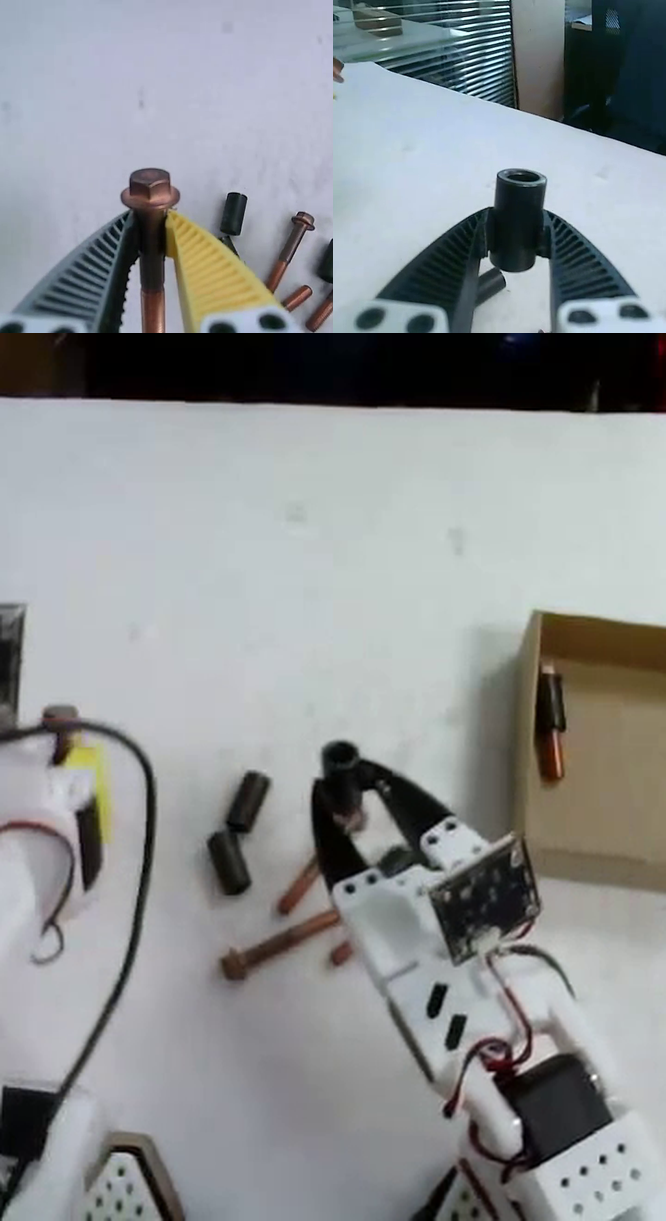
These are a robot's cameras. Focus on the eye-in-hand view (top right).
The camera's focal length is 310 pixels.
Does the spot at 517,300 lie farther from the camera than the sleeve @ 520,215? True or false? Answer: True.
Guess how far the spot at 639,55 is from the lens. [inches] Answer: About 20.6 in.
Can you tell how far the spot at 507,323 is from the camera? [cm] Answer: About 23.2 cm.
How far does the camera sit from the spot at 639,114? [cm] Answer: About 56.2 cm.
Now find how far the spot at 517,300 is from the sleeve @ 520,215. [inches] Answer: About 6.0 in.
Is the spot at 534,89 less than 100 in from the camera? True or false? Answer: True.
